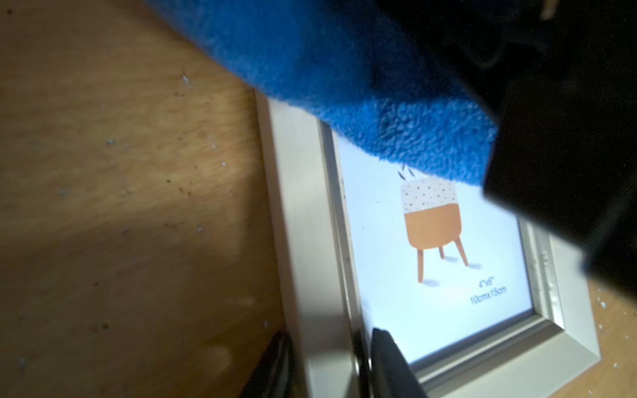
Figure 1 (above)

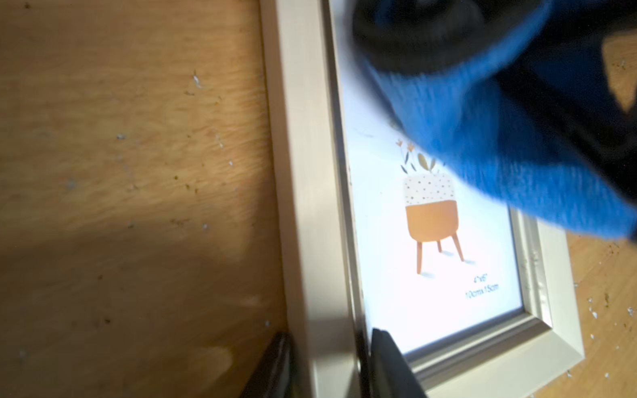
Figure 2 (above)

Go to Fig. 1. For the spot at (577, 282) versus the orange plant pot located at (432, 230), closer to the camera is the orange plant pot located at (432, 230).
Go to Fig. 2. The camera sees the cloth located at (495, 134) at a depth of 108 millimeters.
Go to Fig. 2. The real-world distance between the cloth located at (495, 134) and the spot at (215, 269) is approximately 117 millimeters.
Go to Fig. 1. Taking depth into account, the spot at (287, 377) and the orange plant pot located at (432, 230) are 82 millimeters apart.
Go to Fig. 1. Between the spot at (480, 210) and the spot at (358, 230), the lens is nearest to the spot at (358, 230).
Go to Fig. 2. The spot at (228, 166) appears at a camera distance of 94 millimeters.
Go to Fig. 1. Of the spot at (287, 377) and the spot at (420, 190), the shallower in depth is the spot at (287, 377).
